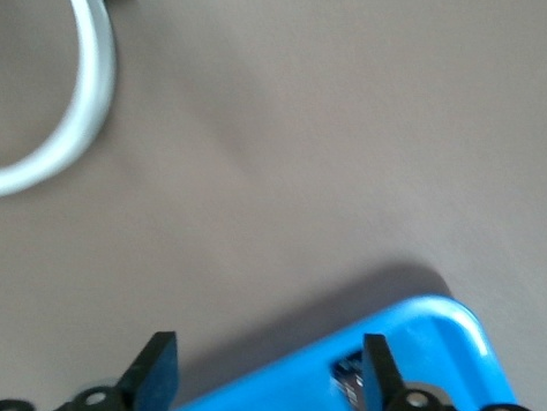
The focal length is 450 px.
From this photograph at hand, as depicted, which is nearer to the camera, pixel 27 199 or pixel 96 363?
pixel 27 199

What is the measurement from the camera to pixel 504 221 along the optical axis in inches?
11.28

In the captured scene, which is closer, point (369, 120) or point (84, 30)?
point (84, 30)

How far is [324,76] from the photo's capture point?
26.5 centimetres

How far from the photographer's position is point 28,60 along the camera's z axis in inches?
10.48

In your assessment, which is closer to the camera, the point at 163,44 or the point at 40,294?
the point at 163,44

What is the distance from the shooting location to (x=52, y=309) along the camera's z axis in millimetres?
309

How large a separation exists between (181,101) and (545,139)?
0.228 meters

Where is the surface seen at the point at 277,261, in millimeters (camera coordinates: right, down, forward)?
(3, 37, 297)

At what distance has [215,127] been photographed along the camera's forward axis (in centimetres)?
27.4

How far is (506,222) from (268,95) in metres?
0.175

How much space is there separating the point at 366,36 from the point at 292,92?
0.054m

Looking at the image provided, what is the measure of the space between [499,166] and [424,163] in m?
0.049

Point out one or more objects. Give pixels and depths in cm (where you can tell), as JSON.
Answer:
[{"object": "capacitor", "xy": [347, 381], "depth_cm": 29.7}, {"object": "white C-shaped ring", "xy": [51, 142]}, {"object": "tray", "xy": [431, 338], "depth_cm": 30.7}]

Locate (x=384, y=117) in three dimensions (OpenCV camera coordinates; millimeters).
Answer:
(69, -54, 271)

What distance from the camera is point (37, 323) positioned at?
312 mm

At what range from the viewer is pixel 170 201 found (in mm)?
287

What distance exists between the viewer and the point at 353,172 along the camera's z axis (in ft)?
0.919
